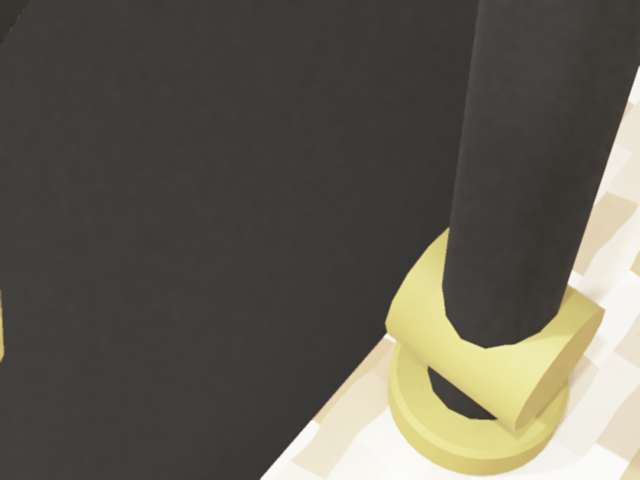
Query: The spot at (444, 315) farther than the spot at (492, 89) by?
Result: About 18.4 centimeters
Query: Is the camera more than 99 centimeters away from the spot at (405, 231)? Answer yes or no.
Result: Yes
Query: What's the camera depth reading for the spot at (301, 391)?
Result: About 162.4 centimeters
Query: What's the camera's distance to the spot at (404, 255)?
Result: About 176.2 centimeters
